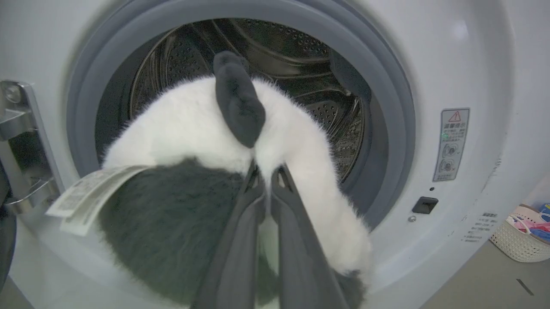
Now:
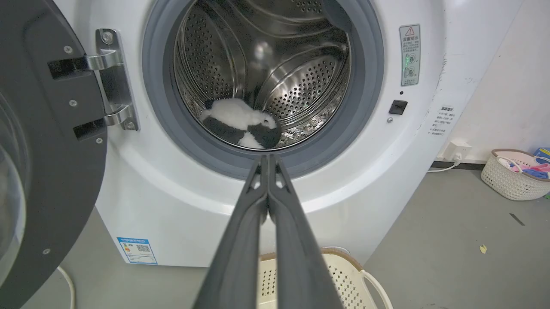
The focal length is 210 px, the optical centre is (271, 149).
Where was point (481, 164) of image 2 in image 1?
hidden
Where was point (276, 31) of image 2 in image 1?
[272, 70]
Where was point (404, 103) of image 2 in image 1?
[434, 201]
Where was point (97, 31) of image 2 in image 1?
[0, 84]
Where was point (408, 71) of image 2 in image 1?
[445, 164]
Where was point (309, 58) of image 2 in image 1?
[308, 100]
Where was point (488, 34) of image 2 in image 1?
out of view
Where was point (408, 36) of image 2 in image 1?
[452, 122]
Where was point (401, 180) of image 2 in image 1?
[417, 287]
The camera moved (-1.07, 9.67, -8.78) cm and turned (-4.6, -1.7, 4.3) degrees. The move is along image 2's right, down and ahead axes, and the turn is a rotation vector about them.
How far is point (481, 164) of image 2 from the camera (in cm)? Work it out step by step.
In image 1: hidden, so can't triangulate
Depth ≈ 107.0 cm
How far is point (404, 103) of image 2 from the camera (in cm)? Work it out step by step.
In image 1: (434, 201)
Lens distortion: too large to triangulate
Depth ≈ 31.6 cm
